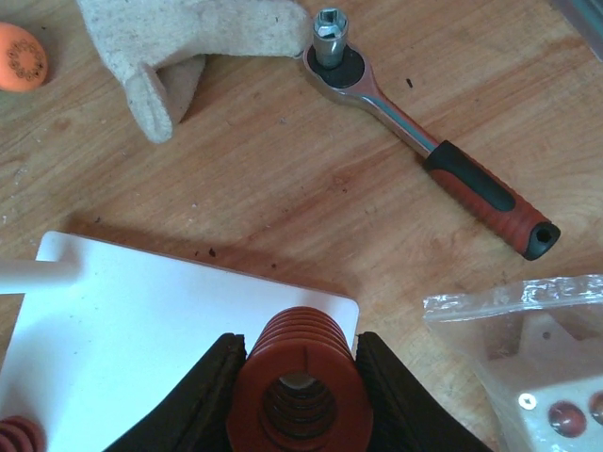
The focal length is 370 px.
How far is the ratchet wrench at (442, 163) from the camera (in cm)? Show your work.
Real span ~ 14.3 cm
Endpoints: (313, 33), (537, 258)
Span in the image = sqrt((537 - 313)**2 + (258 - 33)**2) = 317 px
Distance from the camera = focal length * real span / span in the image = 370 * 14.3 / 317 = 16.7 cm
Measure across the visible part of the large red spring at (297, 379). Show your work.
Real span ~ 2.6 cm
Endpoints: (237, 379), (360, 379)
Span in the image = 360 - 237 = 123 px
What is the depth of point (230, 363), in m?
0.076
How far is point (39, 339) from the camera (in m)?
0.173
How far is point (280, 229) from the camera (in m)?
0.187
